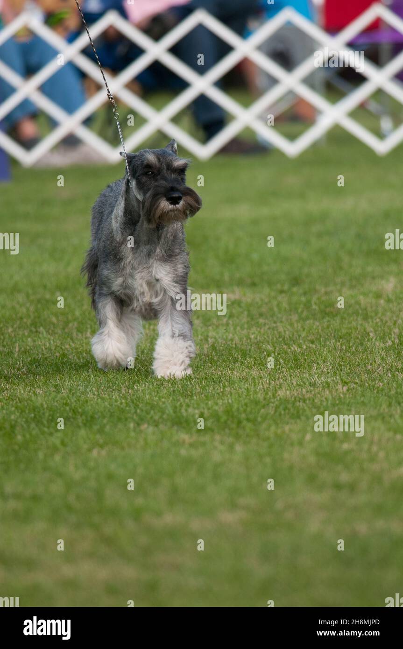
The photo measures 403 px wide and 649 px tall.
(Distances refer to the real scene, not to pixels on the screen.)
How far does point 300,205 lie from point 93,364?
5387mm

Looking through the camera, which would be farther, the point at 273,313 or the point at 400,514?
the point at 273,313

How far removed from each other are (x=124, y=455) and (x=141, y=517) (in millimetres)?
615

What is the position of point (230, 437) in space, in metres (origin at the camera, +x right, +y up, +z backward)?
(0.13, -0.51, -4.68)

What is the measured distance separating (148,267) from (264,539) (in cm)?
227

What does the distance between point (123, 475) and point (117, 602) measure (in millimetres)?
961

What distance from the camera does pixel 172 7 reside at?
13.8m

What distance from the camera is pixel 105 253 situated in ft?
19.0

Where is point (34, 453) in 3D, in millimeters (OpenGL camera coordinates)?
(-738, -569, -4566)

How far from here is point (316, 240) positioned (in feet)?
30.8

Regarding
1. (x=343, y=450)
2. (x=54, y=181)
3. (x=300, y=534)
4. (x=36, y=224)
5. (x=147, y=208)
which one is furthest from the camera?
(x=54, y=181)

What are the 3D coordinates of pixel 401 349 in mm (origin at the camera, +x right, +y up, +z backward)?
(1183, -148, -6094)

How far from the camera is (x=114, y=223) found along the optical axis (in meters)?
5.81

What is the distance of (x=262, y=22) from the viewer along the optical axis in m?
16.7

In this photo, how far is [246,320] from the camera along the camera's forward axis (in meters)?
7.12

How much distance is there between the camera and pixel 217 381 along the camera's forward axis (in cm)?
556

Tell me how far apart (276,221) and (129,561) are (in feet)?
23.2

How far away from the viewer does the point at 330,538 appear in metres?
3.67

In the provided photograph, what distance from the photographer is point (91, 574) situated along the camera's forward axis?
3498 mm

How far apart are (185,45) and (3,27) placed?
2.47 metres

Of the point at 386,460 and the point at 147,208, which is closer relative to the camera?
the point at 386,460

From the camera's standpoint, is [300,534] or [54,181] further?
[54,181]

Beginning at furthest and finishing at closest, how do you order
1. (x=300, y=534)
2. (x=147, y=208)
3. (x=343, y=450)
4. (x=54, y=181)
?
(x=54, y=181), (x=147, y=208), (x=343, y=450), (x=300, y=534)
